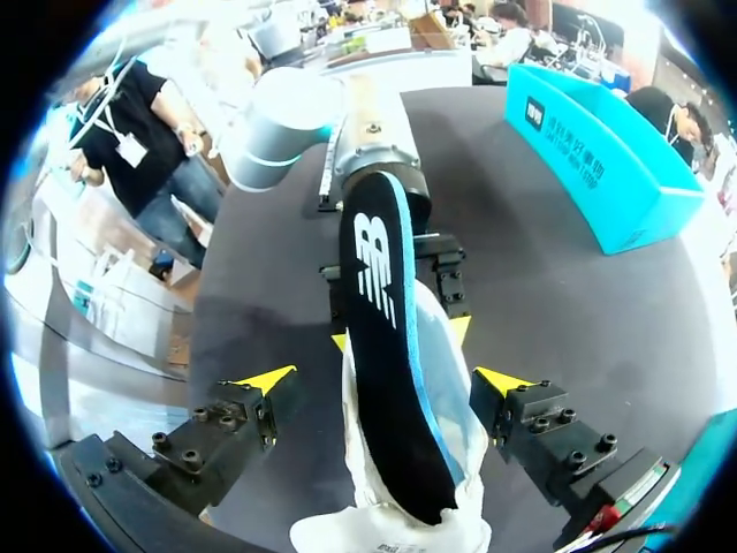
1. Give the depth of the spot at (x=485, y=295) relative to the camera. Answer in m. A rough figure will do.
About 0.25 m
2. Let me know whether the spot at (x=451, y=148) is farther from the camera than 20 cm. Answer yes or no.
Yes
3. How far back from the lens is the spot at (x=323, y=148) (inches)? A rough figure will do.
About 17 in
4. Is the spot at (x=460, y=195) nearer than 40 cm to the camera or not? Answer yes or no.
Yes
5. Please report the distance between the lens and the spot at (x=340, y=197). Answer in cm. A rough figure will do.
About 24 cm
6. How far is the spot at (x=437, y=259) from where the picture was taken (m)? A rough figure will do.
About 0.21 m
